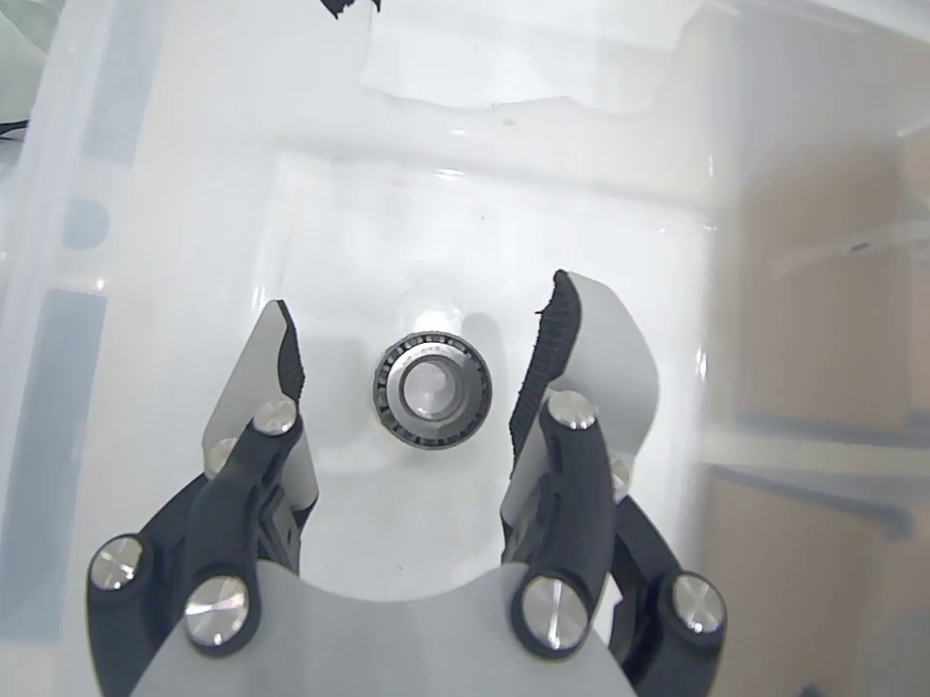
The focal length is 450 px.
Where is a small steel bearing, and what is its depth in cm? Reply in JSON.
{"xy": [431, 391], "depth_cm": 15.2}
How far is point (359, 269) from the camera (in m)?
0.161
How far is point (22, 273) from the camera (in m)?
0.064
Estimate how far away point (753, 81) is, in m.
0.102
